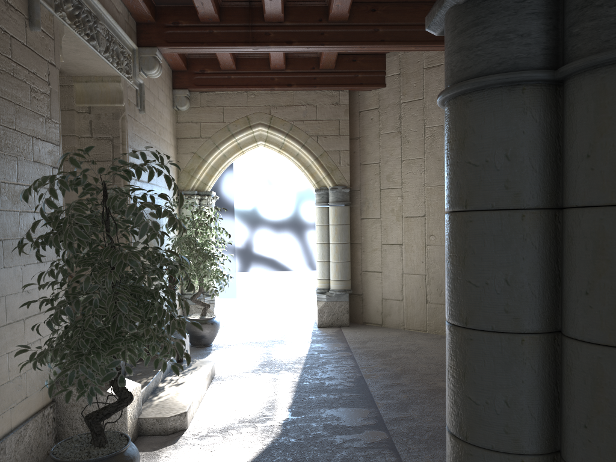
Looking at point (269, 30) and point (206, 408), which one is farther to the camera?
point (269, 30)

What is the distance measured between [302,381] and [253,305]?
4468 mm

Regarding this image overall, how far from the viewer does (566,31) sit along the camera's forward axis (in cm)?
94

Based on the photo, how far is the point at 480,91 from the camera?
3.31 ft

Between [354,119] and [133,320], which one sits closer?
[133,320]

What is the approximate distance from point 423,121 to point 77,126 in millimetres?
3682

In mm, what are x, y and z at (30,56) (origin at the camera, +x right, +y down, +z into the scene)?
(-1485, -1064, 2850)

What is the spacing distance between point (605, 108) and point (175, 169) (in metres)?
5.99

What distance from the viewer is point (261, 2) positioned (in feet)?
16.0

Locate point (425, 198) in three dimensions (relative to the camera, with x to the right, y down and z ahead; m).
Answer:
(1.35, -0.66, 6.16)

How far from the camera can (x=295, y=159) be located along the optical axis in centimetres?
675

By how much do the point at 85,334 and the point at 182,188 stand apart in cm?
466

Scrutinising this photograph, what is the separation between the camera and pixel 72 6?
3.36 m

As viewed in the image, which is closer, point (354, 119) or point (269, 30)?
point (269, 30)

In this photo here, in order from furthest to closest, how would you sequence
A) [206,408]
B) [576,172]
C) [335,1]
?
[335,1] > [206,408] > [576,172]

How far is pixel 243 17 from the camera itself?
490cm

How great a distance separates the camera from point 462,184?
1.05 m

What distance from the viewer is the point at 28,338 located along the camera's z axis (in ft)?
9.09

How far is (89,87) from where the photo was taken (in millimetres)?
4421

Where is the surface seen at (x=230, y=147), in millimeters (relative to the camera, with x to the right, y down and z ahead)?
(-975, -1354, 6670)

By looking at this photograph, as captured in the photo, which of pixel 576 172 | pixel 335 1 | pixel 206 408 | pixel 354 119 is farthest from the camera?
pixel 354 119

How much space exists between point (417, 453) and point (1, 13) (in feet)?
10.2

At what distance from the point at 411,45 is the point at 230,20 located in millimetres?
1689
